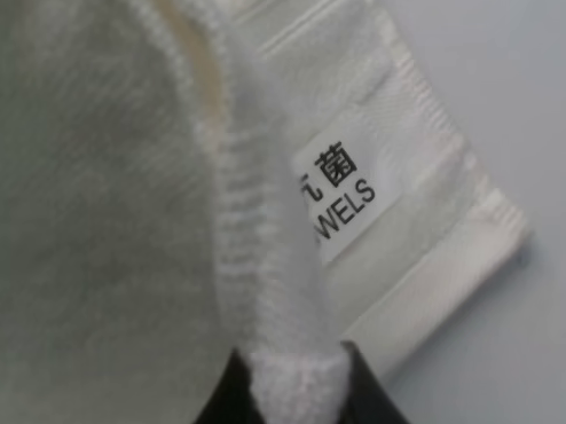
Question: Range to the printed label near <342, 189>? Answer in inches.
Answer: 7.9 inches

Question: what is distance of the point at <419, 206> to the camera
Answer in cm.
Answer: 20.8 centimeters

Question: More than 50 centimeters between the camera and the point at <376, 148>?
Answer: Nope

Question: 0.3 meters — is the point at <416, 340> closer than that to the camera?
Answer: Yep

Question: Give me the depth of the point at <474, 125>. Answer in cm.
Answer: 21.6 centimeters

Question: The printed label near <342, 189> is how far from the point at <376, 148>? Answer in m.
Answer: 0.017 meters

